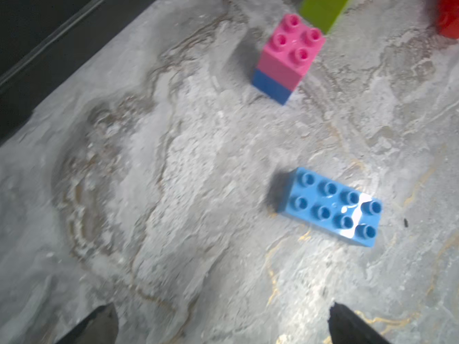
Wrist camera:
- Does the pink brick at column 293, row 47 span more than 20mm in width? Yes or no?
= Yes
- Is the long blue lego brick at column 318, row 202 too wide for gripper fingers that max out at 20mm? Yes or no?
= Yes
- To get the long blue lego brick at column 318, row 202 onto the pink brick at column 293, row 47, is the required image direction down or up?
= up
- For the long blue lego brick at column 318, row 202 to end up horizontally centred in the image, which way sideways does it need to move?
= left
